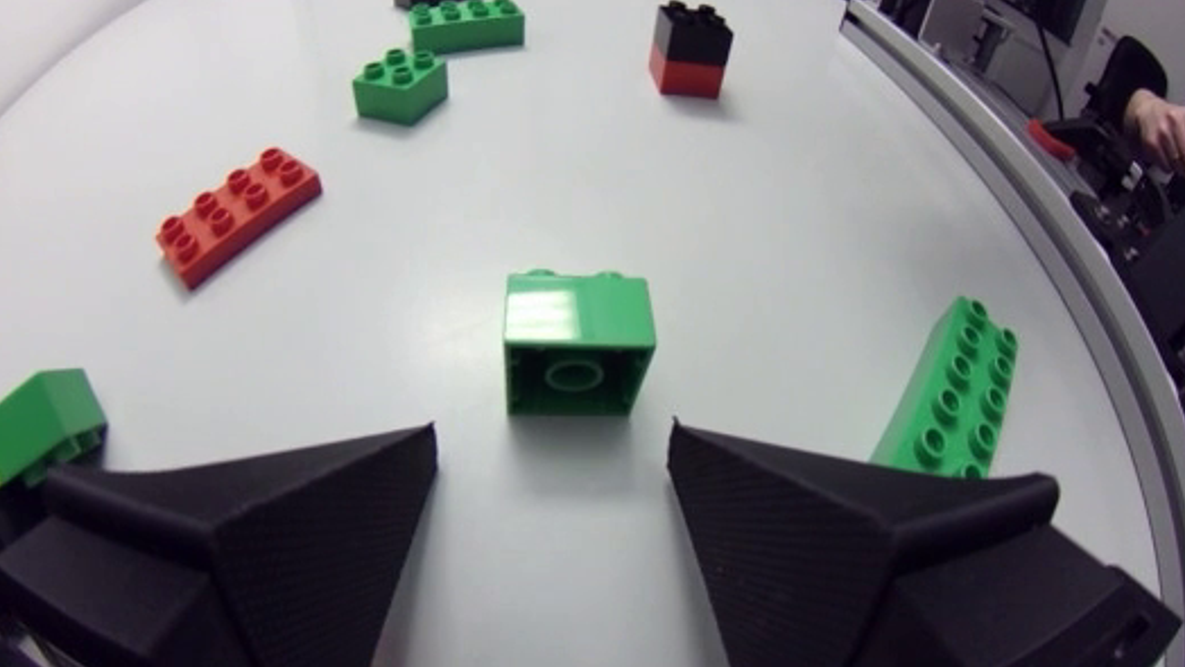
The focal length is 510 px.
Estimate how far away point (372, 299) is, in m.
0.15
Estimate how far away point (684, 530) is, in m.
0.11
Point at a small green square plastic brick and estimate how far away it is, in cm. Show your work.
Location: (580, 340)
Opposite edges: (505, 343), (654, 343)
Size in the image = 654 - 505 = 149 px
Real size ~ 3.0 cm
Depth = focal length * real size / size in the image = 510 * 3.0 / 149 = 10.3 cm
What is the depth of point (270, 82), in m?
0.24
